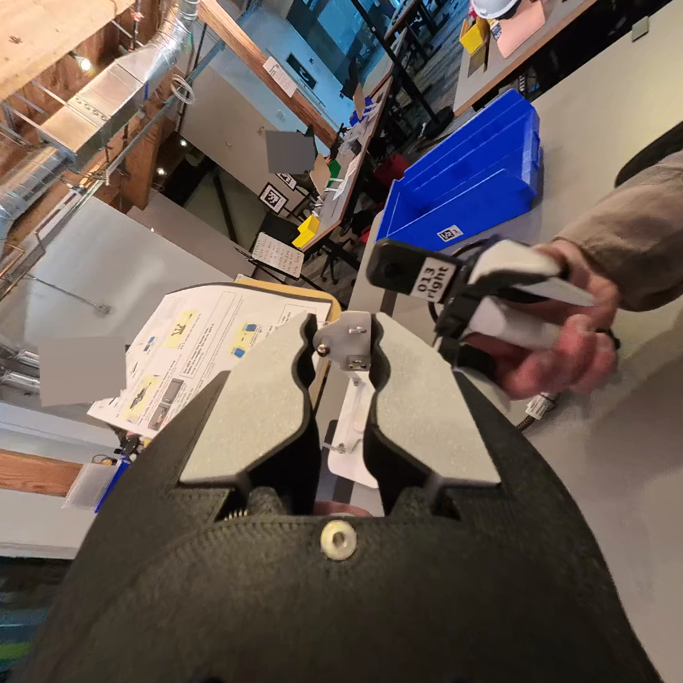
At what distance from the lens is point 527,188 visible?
440 millimetres

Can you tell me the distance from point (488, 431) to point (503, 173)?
0.486 m

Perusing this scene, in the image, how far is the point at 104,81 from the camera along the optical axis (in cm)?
270.3

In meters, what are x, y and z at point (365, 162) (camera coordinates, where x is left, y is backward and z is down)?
(-0.240, -2.860, -1.791)

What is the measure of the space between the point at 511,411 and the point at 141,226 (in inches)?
207.18

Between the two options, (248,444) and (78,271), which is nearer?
(248,444)

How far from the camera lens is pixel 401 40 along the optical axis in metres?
3.744

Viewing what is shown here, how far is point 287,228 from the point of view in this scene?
3.447m

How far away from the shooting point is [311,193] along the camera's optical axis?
3549 millimetres

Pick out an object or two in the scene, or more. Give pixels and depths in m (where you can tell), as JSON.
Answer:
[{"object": "board", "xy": [207, 351], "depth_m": 0.482}, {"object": "blue bin", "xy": [462, 192]}, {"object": "white three-prong plug", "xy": [345, 345], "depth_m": 0.120}, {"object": "grey table", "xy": [609, 480], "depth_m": 0.269}, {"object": "tag", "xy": [535, 412], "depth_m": 0.325}]

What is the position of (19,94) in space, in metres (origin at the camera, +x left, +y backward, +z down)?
(2.879, -2.561, -2.208)

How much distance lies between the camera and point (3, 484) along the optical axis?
5.748ft

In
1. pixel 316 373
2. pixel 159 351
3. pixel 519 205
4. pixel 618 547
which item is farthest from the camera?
pixel 159 351

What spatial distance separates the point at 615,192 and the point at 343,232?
160.22 inches

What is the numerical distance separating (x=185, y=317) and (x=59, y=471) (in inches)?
89.72

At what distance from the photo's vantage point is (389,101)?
3.396 metres

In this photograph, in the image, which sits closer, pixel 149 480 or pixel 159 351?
pixel 149 480

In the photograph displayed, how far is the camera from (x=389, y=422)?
7.5 centimetres
